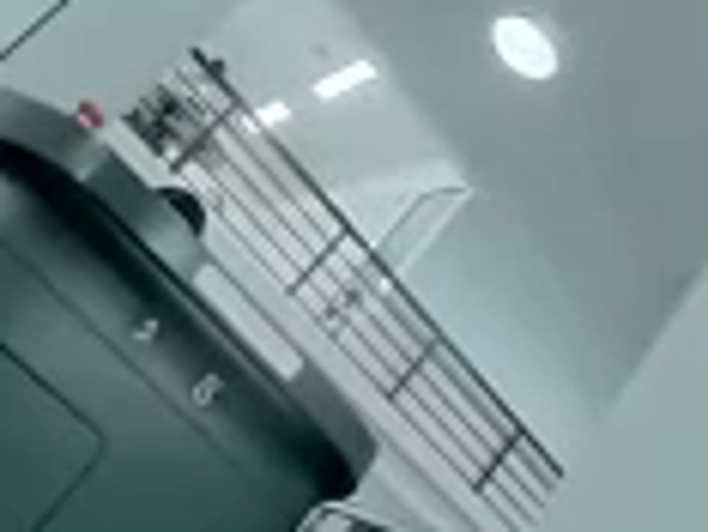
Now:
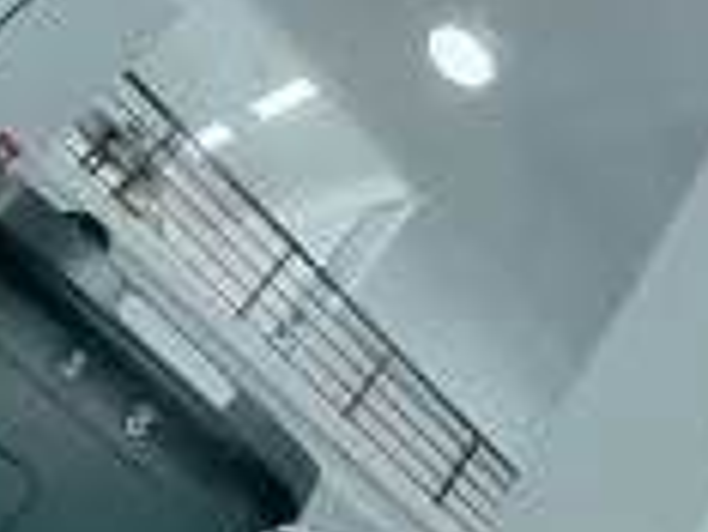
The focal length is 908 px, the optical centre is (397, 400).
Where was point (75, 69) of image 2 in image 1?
[144, 42]
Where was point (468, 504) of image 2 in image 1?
[507, 496]
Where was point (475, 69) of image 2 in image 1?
[538, 61]
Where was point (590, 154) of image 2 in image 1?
[649, 150]
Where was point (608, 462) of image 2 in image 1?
[660, 456]
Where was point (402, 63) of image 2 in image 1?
[465, 51]
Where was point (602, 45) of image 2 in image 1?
[666, 43]
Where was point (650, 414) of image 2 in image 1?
[705, 411]
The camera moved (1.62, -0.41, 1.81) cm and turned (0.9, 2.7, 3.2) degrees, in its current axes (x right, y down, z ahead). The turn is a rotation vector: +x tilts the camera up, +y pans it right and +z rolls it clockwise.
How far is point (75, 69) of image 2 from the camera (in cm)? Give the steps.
Match in image 1: (144, 42)
Lens distortion: too large to triangulate
Estimated depth ≈ 185.6 cm
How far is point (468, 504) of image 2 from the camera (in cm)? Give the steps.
Match in image 1: (507, 496)
Lens distortion: small
Corrected for the turn = (507, 496) rotated by (-0.9, -2.7, -3.2) degrees = (470, 505)
Disparity in x = 470 - 468 = 2 px, too small to triangulate
Estimated depth ≈ 730.0 cm
